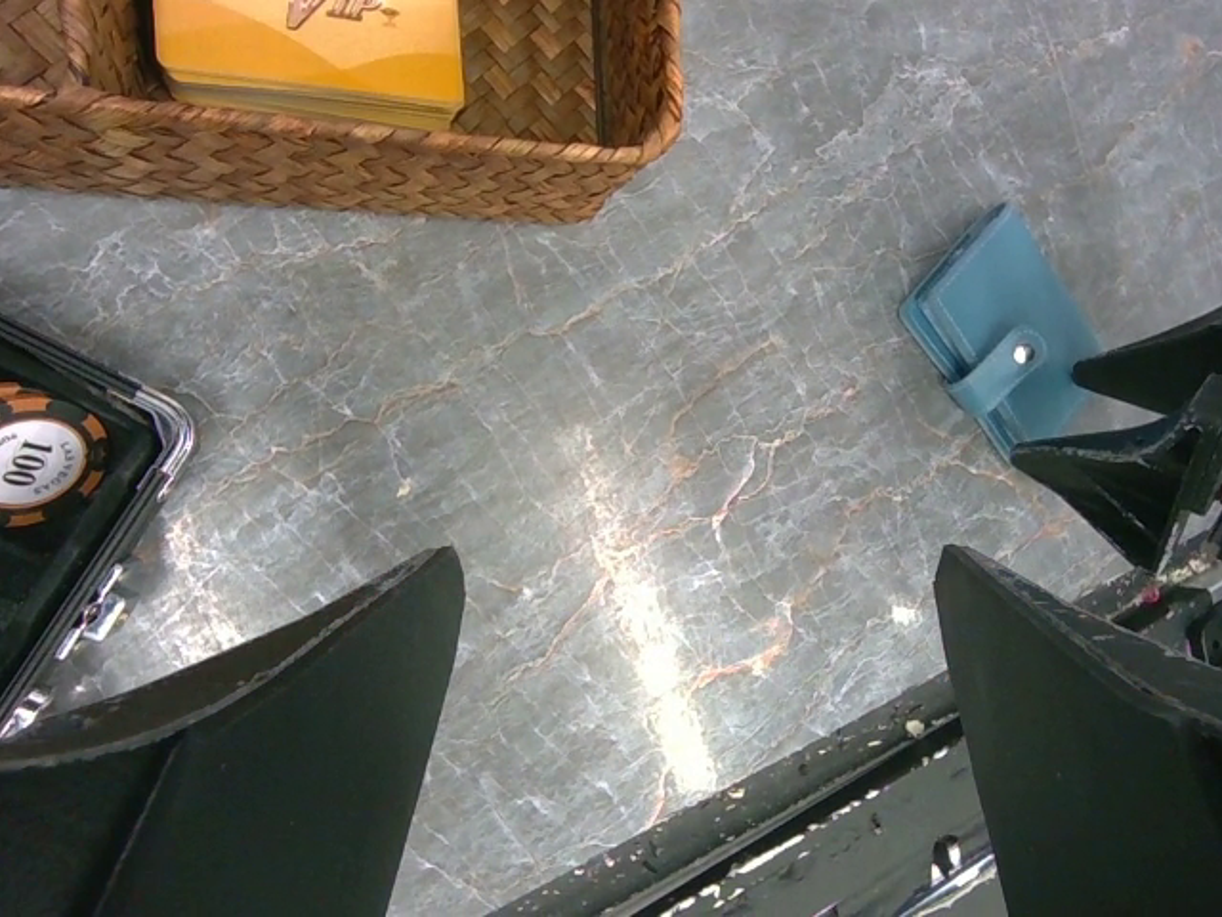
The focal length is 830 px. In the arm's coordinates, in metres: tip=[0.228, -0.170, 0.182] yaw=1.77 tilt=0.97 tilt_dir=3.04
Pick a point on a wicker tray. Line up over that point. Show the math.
Wicker tray: at (29, 104)
Spot straight below the gripper: (514, 524)
Error right in the picture ≈ -0.124 m
Error up in the picture ≈ 0.099 m
Picture right, in the arm's axes = (cos(yaw), sin(yaw)) = (cos(1.77), sin(1.77)) = (-0.198, 0.980)
Picture up, in the arm's axes = (-sin(yaw), cos(yaw)) = (-0.980, -0.198)
Move = error right · picture right + error up · picture up = -0.124 · (-0.198, 0.980) + 0.099 · (-0.980, -0.198) = (-0.072, -0.141) m
Target = tip + move = (0.228, -0.170) + (-0.072, -0.141) = (0.156, -0.311) m
Distance to move = √((-0.072)² + (-0.141)²) = 0.158 m
Lined up before moving (within 0.02 m)? 0.158 ≥ 0.02, so no
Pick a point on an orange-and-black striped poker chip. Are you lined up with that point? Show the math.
Orange-and-black striped poker chip: at (6, 457)
Spot straight below the gripper: (514, 524)
Error right in the picture ≈ -0.141 m
Error up in the picture ≈ 0.022 m
Picture right, in the arm's axes = (cos(yaw), sin(yaw)) = (cos(1.77), sin(1.77)) = (-0.198, 0.980)
Picture up, in the arm's axes = (-sin(yaw), cos(yaw)) = (-0.980, -0.198)
Move = error right · picture right + error up · picture up = -0.141 · (-0.198, 0.980) + 0.022 · (-0.980, -0.198) = (0.006, -0.143) m
Target = tip + move = (0.228, -0.170) + (0.006, -0.143) = (0.234, -0.313) m
Distance to move = √(0.006² + (-0.143)²) = 0.143 m
Lined up (within 0.02 m)? 0.143 ≥ 0.02, so no
